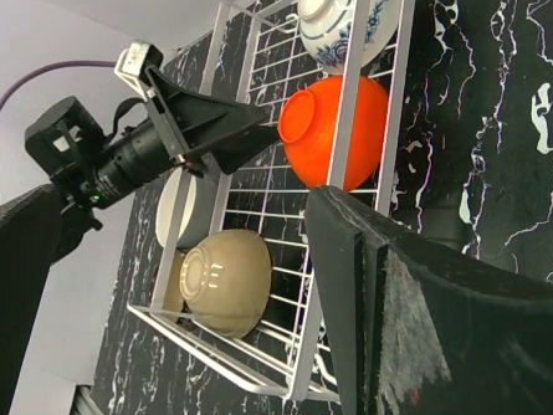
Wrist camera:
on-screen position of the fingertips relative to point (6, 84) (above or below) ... below
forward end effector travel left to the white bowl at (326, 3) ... 11 inches
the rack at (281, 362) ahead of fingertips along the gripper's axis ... 2 inches
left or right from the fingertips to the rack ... right
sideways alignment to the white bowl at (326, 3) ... 5 inches right
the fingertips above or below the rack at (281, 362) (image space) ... above
